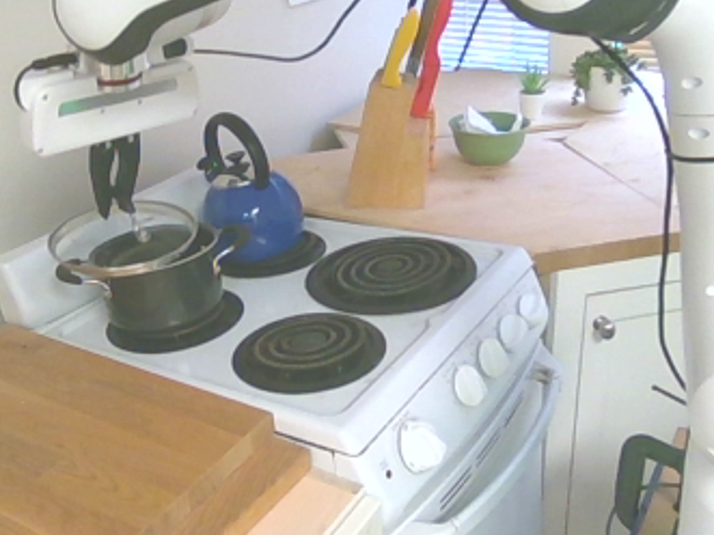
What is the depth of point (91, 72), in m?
0.856
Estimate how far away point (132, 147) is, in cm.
94.8
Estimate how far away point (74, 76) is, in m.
0.859
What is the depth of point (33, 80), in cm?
84.5
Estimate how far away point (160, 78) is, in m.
0.926
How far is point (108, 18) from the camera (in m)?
0.704
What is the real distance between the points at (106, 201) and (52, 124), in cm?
13.4
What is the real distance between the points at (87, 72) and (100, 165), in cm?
11.5
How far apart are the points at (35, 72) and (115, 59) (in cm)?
14.8
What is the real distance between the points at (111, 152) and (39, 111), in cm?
10.4
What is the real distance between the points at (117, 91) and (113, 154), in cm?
7.2
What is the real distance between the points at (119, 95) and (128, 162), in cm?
8.2
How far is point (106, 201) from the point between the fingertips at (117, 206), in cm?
1.5
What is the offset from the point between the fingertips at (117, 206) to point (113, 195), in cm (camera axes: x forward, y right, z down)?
-2.4, 0.0, -1.1
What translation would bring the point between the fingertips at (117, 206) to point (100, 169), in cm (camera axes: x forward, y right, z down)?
-4.1, -1.0, -3.8
